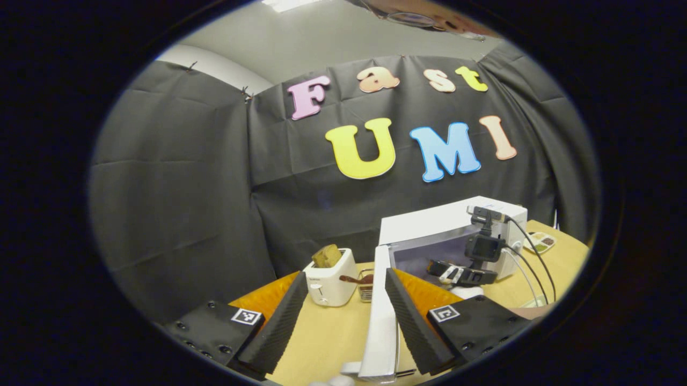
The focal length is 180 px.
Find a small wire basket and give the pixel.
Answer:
(366,287)

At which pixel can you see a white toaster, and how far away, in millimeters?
[328,281], 470 millimeters

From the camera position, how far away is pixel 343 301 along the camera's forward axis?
1.631 feet

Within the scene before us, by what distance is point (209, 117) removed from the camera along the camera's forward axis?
64.9 centimetres

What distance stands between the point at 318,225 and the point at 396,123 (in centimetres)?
74.5

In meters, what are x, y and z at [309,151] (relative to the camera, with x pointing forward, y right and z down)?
(0.891, -0.185, -0.268)

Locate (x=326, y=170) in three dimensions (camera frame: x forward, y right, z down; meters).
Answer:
(0.865, -0.089, -0.144)

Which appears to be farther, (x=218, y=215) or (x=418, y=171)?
(x=418, y=171)

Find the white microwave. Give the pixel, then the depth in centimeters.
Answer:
(429, 224), 44.9 centimeters

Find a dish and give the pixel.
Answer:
[541, 242]

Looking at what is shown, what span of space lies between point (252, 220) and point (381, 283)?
0.79 m

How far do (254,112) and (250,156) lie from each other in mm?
421

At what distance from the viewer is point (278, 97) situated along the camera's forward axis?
97.1 cm

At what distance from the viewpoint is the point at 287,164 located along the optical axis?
88.7 cm

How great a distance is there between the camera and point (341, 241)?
0.83 metres

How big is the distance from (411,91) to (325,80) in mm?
579

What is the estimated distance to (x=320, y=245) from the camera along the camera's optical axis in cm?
84.4

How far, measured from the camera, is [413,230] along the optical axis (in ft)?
1.44

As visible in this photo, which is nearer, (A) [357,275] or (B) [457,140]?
(A) [357,275]

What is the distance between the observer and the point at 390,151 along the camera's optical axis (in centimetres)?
83.0
